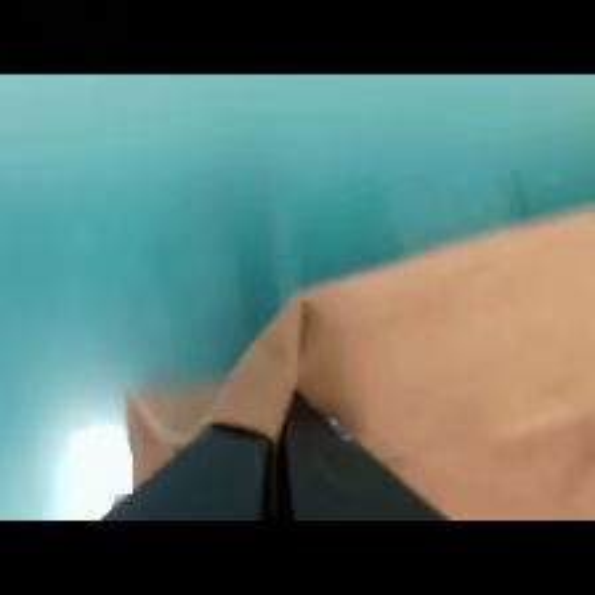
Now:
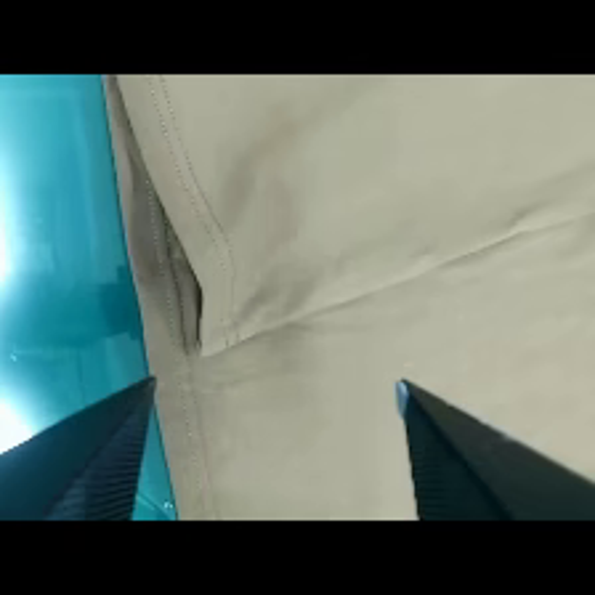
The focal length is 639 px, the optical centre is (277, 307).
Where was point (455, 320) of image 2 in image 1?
out of view
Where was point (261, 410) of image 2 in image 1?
out of view
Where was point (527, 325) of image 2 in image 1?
out of view
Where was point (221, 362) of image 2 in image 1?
out of view
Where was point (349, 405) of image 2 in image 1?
out of view
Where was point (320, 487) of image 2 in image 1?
out of view
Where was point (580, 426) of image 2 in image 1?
out of view
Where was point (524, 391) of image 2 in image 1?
out of view
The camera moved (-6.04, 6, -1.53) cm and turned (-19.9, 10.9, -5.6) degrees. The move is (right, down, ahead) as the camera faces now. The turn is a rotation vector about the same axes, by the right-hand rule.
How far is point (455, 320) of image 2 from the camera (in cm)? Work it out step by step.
Match in image 1: out of view, so can't triangulate
Estimated depth ≈ 35.8 cm
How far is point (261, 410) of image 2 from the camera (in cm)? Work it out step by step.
Match in image 1: out of view, so can't triangulate
Estimated depth ≈ 32.5 cm
